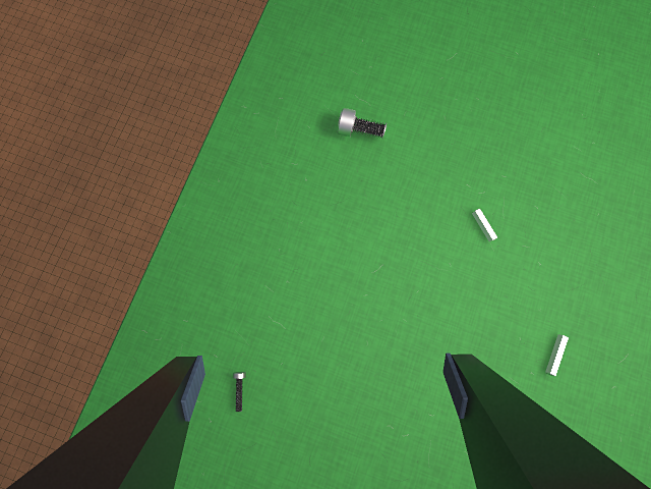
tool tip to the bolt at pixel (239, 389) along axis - 17.0 centimetres
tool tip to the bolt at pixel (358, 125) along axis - 31.0 centimetres
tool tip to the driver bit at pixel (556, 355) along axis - 18.7 centimetres
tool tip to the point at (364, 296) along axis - 22.5 centimetres
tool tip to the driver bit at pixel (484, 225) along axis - 25.9 centimetres
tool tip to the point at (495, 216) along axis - 27.2 centimetres
